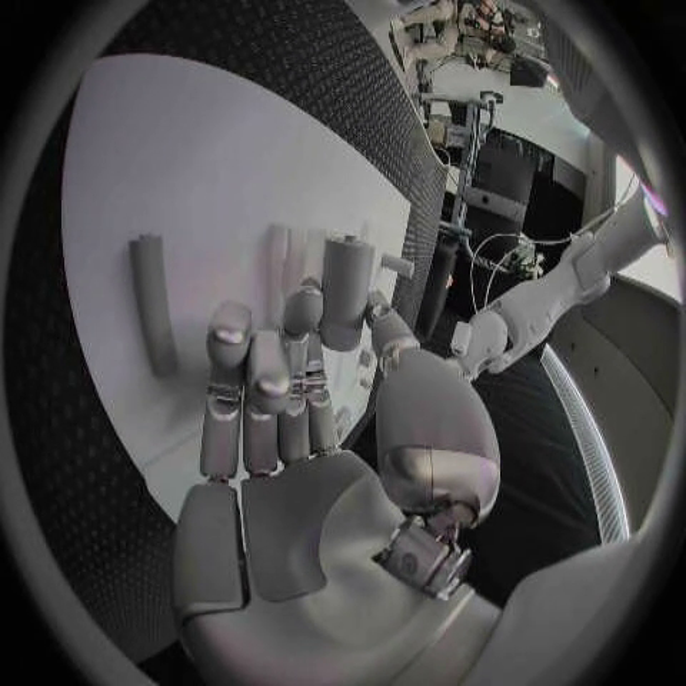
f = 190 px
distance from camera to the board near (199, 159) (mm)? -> 59 millimeters
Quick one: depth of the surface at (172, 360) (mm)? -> 80 millimeters
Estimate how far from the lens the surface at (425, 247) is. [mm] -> 463 millimeters
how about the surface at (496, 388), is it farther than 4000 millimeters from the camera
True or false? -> false
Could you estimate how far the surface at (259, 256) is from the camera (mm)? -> 107 millimeters
